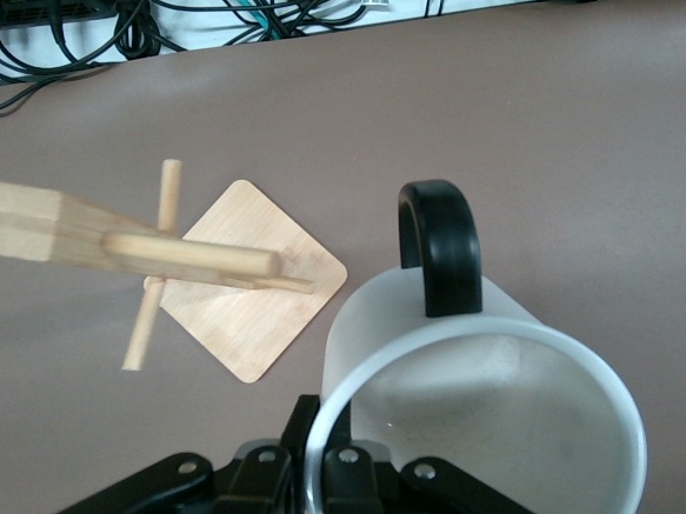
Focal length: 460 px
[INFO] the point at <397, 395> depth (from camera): 0.208 meters
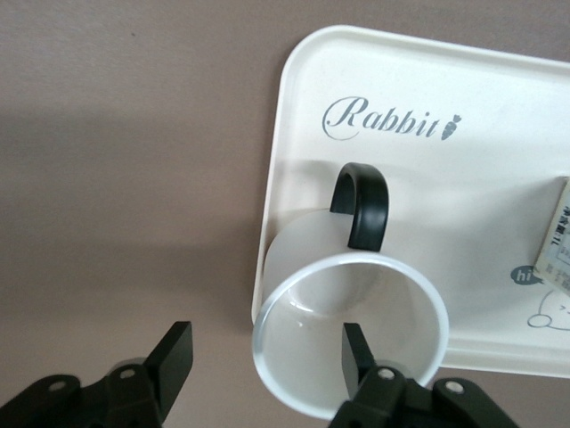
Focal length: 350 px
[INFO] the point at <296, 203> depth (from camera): 0.232 meters
